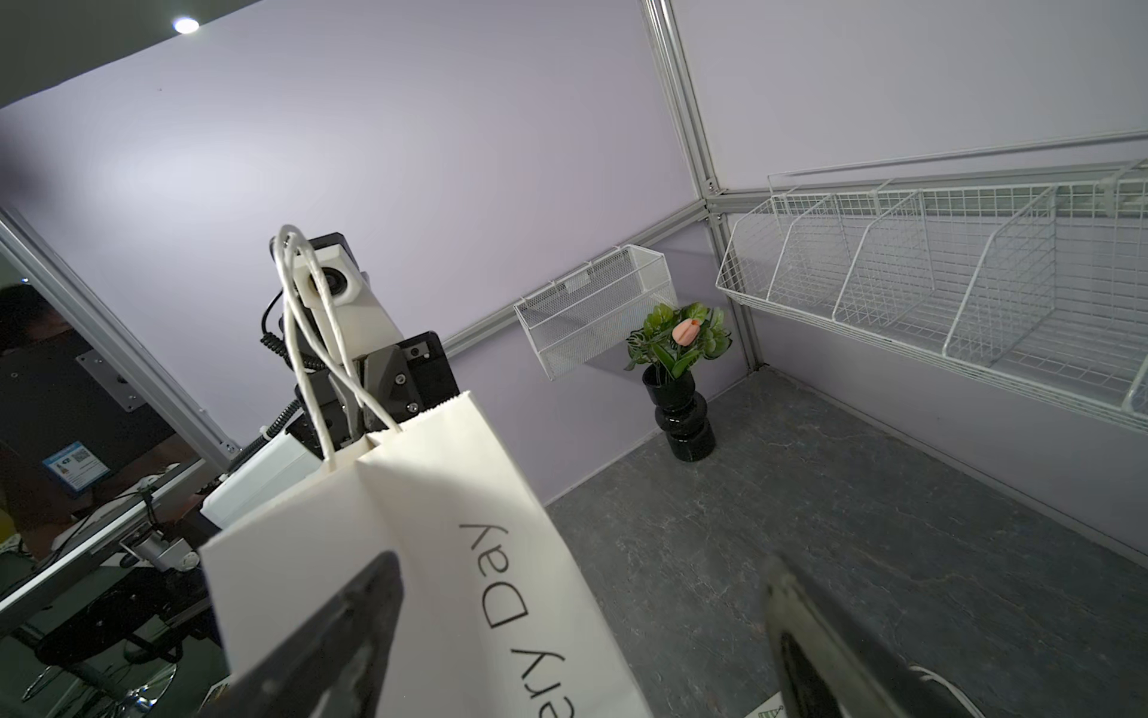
The physical width of the black vase @ x=679, y=414 comes out to 10.1 cm.
From where the picture was taken, the black vase @ x=679, y=414 is about 75.8 cm away.
